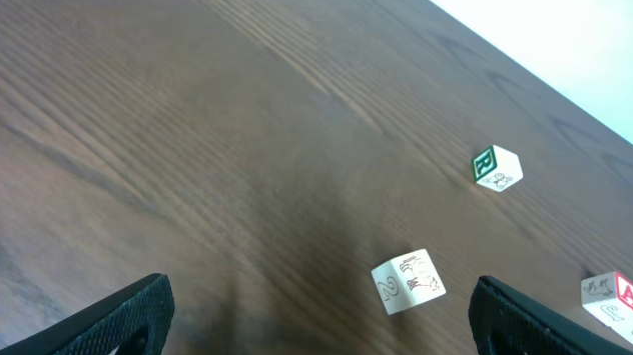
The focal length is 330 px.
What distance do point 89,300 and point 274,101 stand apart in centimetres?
18.7

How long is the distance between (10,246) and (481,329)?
209mm

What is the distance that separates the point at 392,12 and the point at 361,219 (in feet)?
1.099

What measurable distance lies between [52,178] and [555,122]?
563 mm

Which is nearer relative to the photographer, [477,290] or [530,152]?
[477,290]

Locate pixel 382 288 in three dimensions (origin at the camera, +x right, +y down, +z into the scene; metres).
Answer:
(0.043, 0.074, 0.215)

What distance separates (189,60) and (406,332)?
0.855 ft

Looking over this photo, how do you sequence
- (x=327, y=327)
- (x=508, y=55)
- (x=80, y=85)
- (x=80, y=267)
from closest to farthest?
(x=80, y=267)
(x=327, y=327)
(x=80, y=85)
(x=508, y=55)

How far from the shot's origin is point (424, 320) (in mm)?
220

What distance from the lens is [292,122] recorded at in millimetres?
270

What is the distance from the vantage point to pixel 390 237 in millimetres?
246

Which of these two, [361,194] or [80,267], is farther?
[361,194]

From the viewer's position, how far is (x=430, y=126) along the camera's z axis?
33.8 centimetres

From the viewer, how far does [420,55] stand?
16.18 inches

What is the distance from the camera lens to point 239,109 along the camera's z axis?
0.257 m

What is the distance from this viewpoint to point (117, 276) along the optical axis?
16.9 centimetres

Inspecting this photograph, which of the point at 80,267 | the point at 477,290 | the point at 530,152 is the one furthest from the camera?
the point at 530,152

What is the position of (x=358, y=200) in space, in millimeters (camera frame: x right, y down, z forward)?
(32, 18, 253)

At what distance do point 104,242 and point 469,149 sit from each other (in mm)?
330

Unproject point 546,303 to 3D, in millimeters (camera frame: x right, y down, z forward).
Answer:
(193, 106, 269)

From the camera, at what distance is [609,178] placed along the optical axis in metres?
0.426

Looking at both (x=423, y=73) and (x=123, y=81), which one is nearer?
(x=123, y=81)

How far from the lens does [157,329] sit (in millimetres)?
89
